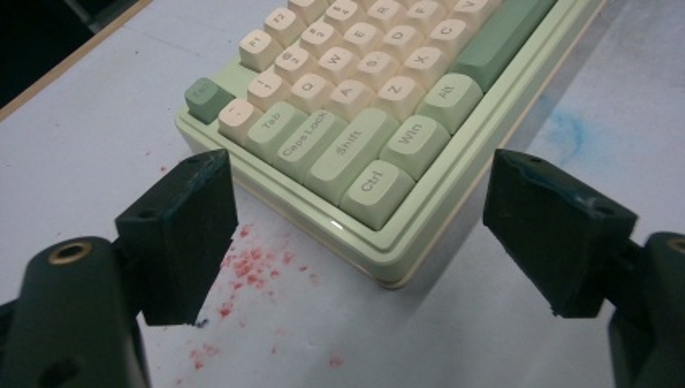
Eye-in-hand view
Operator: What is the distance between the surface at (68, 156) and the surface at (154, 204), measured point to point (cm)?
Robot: 23.6
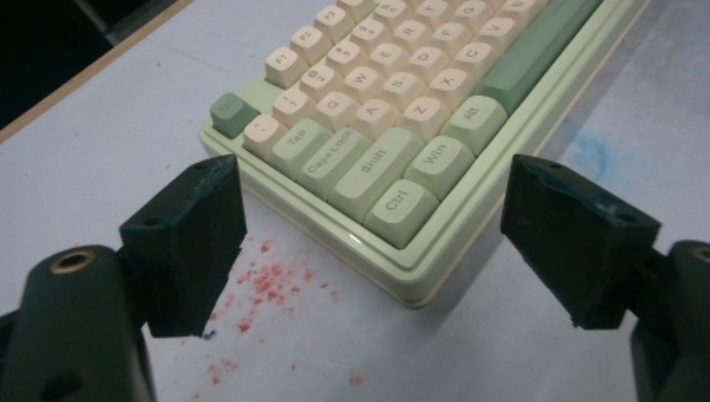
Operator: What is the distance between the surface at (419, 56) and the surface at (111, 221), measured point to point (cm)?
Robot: 19.6
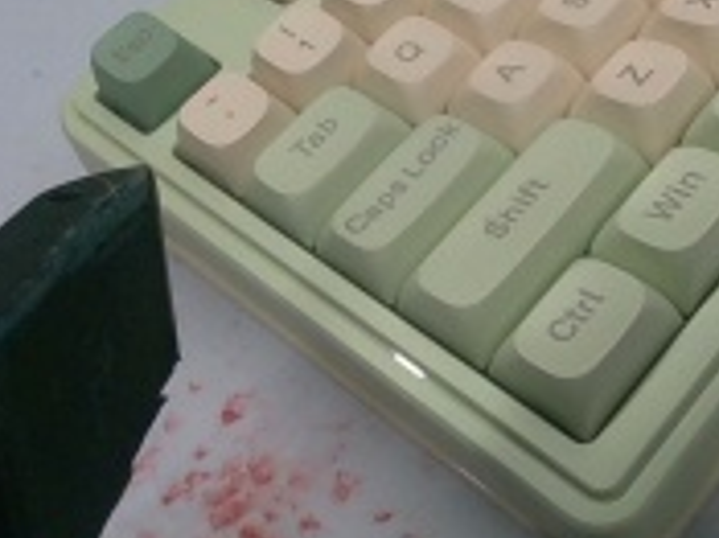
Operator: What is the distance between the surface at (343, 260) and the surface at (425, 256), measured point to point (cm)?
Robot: 1.3
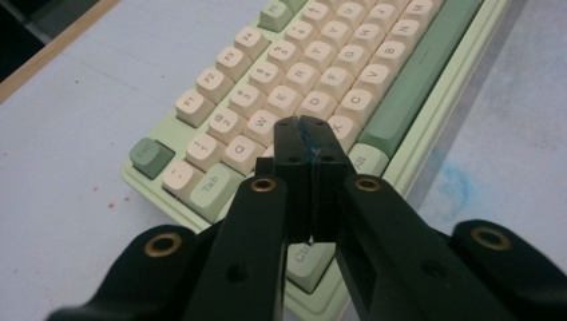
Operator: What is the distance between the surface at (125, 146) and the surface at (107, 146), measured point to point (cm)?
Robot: 1.8
